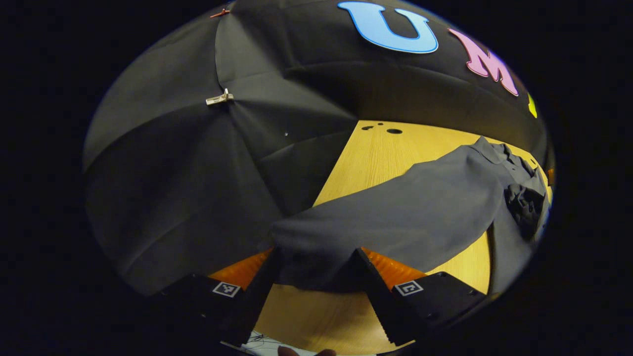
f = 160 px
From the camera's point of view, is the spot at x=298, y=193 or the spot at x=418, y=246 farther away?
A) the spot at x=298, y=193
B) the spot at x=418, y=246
A) the spot at x=298, y=193
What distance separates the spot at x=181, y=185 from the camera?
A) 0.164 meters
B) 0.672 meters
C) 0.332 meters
C) 0.332 meters
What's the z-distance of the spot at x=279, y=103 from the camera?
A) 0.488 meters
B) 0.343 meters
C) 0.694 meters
A) 0.488 meters
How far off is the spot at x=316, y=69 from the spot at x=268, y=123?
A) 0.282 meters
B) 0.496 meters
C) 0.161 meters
A) 0.282 meters
